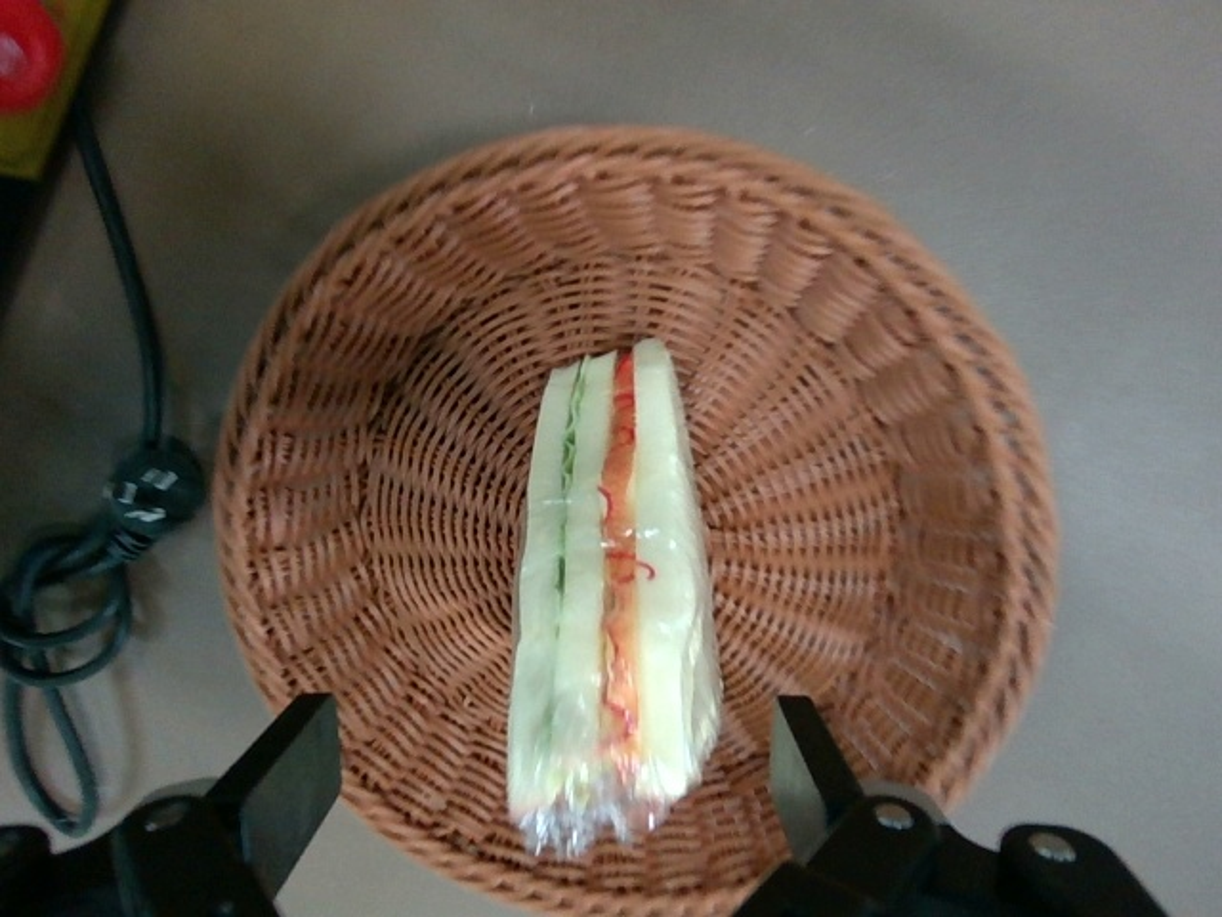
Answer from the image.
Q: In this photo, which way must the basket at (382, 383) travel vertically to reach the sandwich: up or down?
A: Down
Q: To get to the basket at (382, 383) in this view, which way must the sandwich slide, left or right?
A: Left
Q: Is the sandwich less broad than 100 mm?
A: Yes
